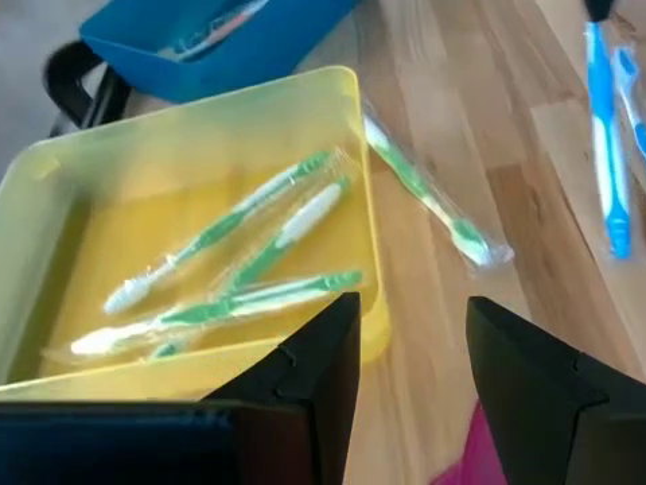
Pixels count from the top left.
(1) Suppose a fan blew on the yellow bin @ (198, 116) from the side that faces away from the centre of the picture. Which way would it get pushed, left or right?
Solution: right
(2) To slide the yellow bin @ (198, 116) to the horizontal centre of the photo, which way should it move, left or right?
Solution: right
